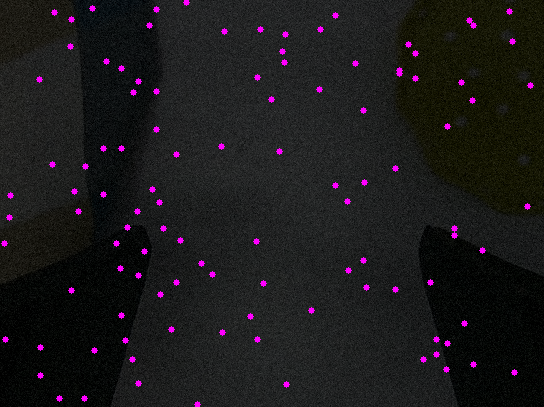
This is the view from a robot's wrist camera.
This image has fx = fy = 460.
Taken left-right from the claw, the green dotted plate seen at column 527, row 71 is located 17 cm right.
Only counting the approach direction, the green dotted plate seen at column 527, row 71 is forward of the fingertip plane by 17 cm.
